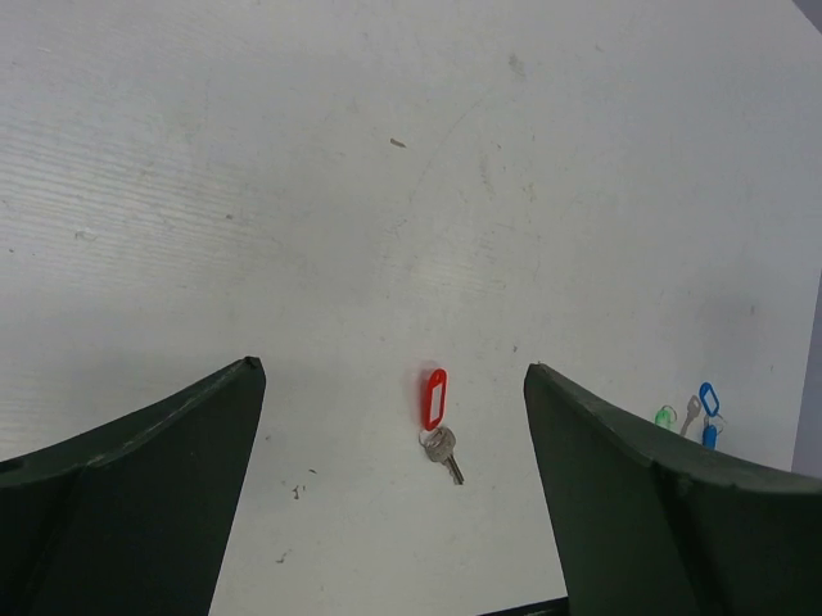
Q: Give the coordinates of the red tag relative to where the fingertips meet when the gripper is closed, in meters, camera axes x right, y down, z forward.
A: (0.024, 0.038, 0.215)
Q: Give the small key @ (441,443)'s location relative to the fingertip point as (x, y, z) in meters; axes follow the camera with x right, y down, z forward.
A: (0.029, 0.079, 0.225)
